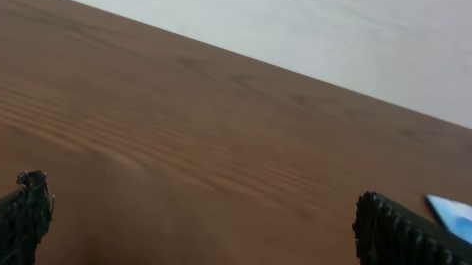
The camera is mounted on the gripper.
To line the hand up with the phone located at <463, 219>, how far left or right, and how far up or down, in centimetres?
right 31.6 centimetres, then down 23.6 centimetres

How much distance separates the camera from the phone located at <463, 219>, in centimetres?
38.9 centimetres

